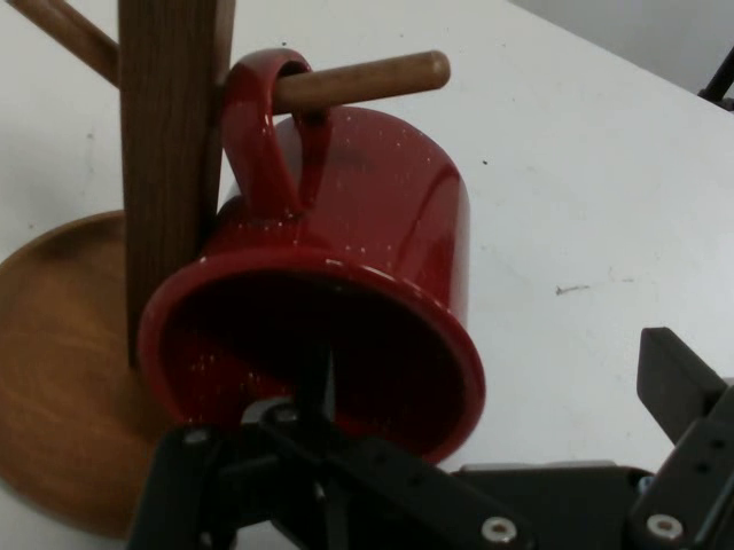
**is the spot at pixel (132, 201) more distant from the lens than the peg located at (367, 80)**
yes

